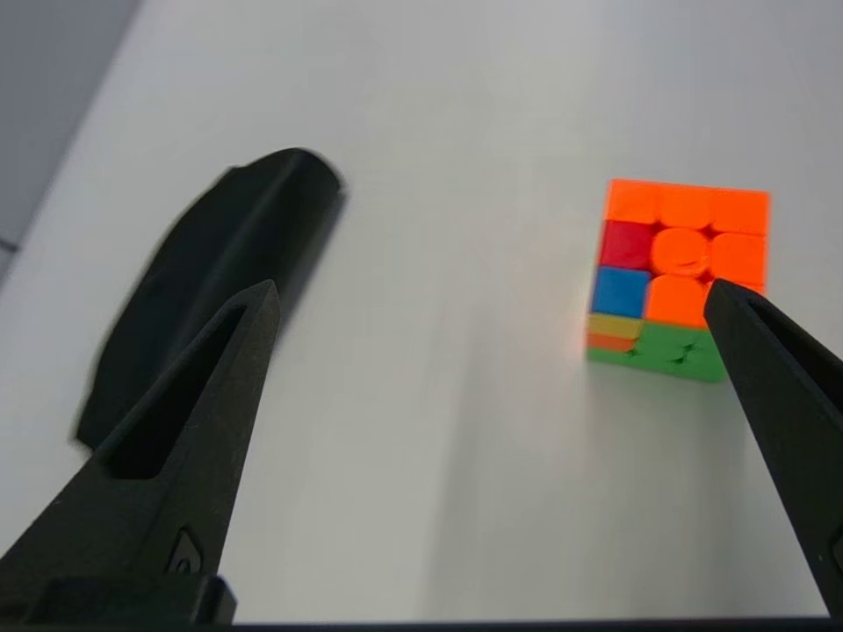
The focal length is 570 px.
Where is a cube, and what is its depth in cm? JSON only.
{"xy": [684, 231], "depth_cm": 20.0}
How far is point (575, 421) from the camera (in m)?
0.237
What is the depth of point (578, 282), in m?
0.258
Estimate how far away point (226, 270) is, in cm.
26.0
